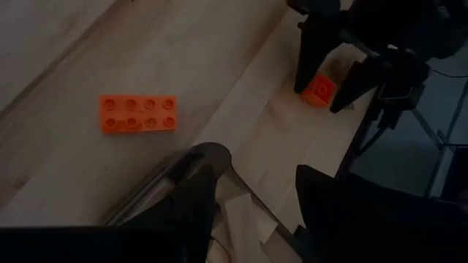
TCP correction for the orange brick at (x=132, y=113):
Left by 10cm / up by 0cm.
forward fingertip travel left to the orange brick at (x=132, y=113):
10cm.
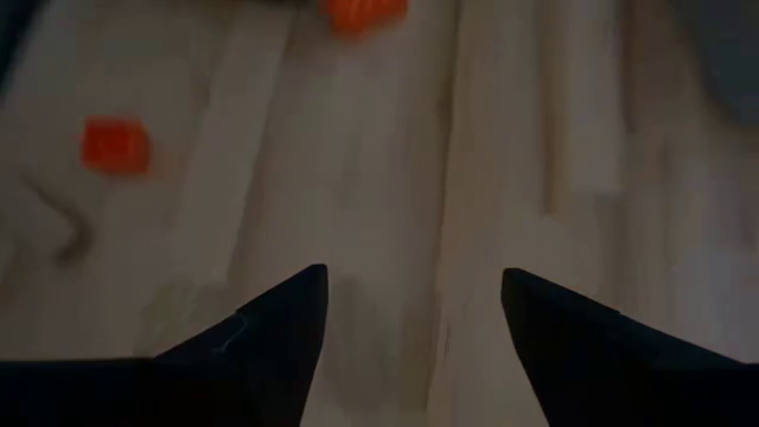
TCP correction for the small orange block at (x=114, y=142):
Left by 19cm / up by 1cm.
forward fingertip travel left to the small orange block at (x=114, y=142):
16cm.
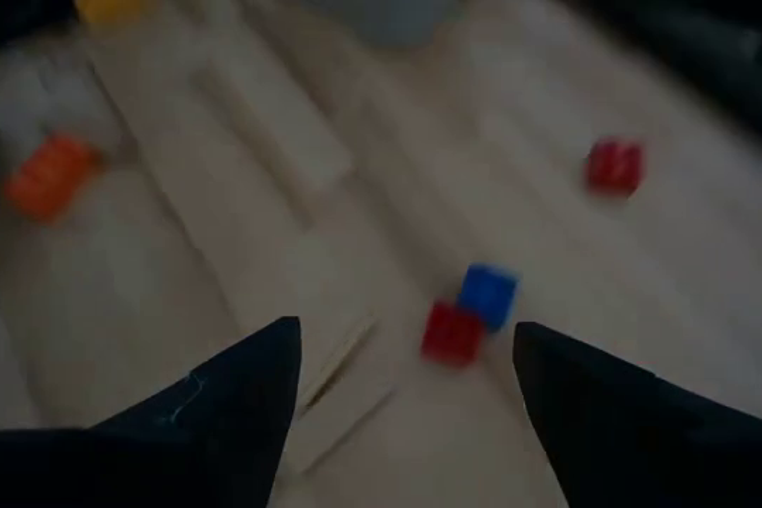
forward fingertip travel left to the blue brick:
16cm.
